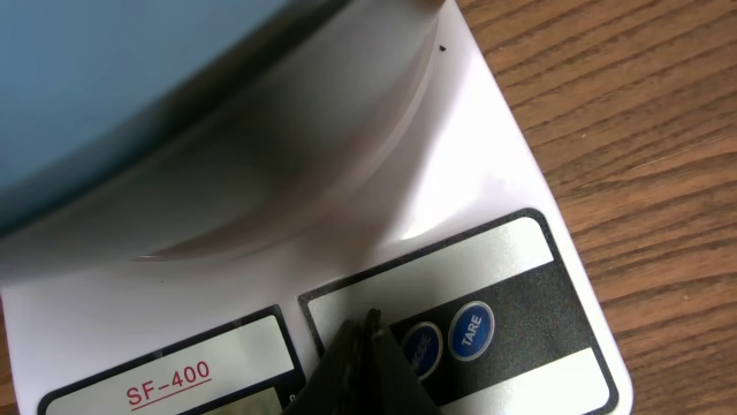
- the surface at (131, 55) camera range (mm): 90
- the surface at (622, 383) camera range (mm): 95
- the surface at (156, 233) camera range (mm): 97
